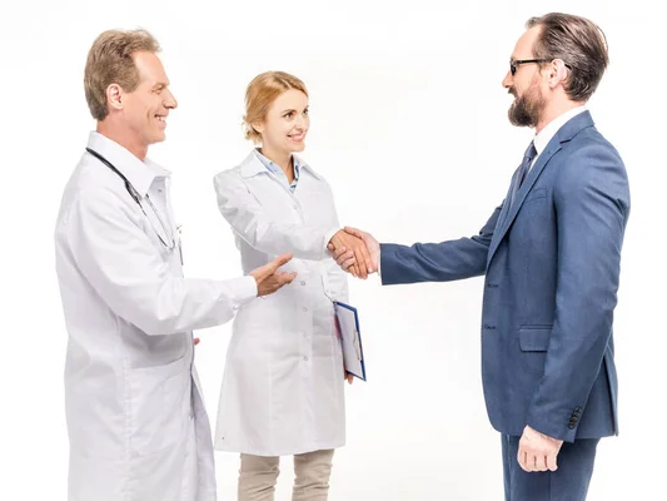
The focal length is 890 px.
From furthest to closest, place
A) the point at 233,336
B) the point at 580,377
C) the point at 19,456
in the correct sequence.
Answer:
1. the point at 19,456
2. the point at 233,336
3. the point at 580,377

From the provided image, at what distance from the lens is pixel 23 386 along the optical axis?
4.84 metres

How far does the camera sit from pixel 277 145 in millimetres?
3495

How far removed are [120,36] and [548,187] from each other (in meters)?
1.36

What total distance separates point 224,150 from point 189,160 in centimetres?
20

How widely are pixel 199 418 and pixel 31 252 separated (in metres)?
2.35

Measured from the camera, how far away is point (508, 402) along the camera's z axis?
269cm

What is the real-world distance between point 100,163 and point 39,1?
265 centimetres

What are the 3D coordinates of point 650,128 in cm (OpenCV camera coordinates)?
(174, -67, 488)

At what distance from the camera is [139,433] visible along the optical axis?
2655mm

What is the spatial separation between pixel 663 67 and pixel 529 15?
786mm

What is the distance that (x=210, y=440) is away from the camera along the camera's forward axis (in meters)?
2.95

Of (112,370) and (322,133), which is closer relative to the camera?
(112,370)

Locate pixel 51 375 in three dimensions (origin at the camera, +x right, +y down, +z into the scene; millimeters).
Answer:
(-1535, 679, 4868)

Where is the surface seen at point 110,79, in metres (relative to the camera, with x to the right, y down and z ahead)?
(-0.67, -0.51, 2.69)

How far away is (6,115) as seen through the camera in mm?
4843

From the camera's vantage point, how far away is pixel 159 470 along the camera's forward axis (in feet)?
8.88

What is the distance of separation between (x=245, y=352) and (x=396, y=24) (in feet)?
7.68

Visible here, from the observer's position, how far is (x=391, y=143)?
16.3 feet

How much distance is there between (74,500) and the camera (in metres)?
2.69

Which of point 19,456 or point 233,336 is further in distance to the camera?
point 19,456

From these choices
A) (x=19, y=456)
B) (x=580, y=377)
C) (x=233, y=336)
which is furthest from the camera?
(x=19, y=456)

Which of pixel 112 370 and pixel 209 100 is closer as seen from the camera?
pixel 112 370
